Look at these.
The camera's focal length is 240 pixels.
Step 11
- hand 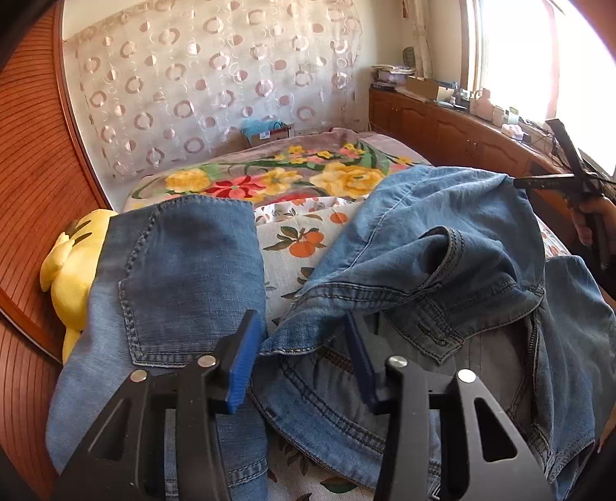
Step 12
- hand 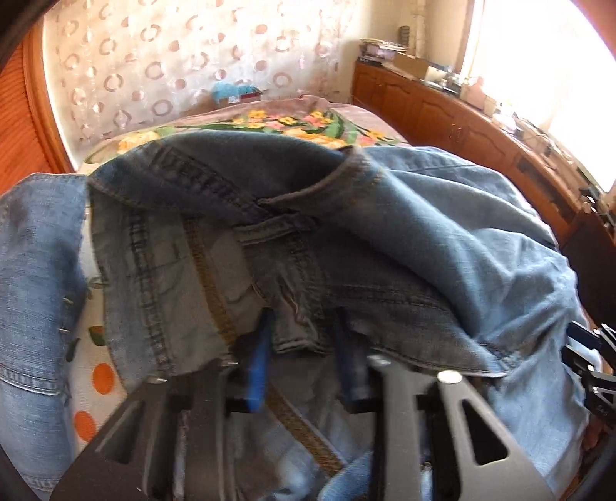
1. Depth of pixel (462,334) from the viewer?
90 mm.
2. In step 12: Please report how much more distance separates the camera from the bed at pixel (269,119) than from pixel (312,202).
756 mm.
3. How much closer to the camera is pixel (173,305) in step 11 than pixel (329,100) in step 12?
1500 mm.
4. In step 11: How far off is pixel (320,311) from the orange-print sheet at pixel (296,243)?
142 mm.
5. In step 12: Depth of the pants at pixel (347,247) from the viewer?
115 mm.
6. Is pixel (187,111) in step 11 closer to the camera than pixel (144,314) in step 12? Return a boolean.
False
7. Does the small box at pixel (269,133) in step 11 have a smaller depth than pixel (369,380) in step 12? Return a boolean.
False
